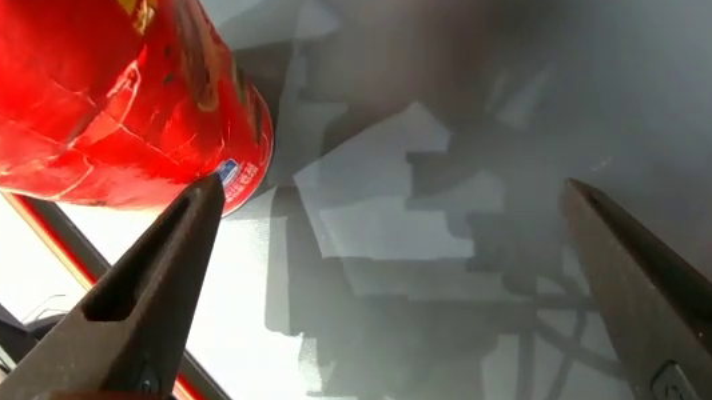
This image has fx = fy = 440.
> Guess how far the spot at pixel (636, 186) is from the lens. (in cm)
18.7
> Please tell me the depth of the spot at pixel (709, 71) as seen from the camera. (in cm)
19.8
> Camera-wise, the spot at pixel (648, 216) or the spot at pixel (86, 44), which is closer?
spot at pixel (86, 44)
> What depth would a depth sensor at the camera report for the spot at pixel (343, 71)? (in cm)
19.2
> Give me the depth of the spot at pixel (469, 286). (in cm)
17.6
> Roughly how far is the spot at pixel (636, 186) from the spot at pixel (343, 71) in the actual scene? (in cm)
13.8
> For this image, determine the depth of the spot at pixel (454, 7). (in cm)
19.9
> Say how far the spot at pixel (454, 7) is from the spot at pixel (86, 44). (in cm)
17.0
